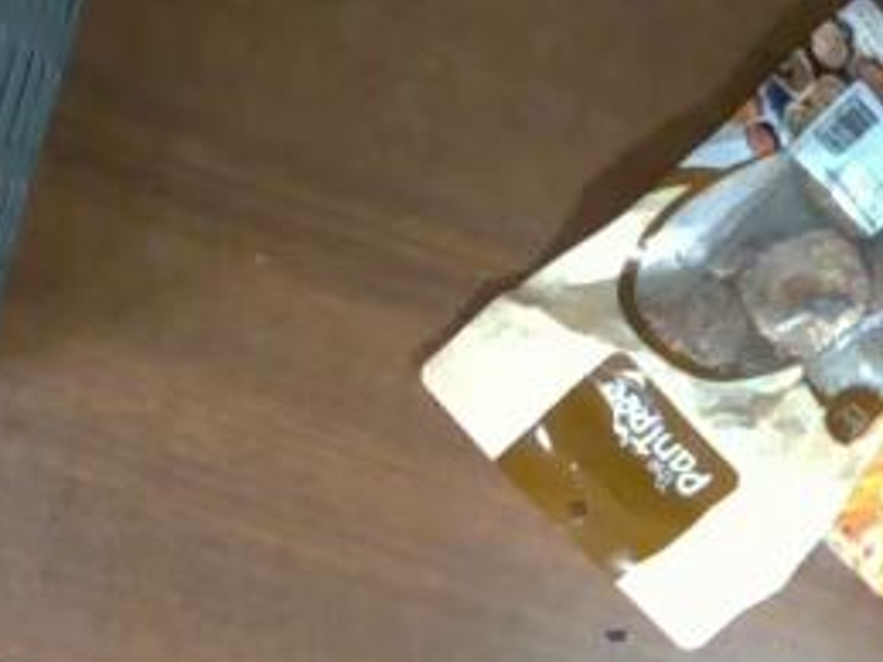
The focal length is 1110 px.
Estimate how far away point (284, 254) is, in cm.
41.3
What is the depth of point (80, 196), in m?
0.397
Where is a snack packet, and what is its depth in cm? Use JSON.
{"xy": [669, 383], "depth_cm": 41.9}
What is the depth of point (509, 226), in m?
0.430
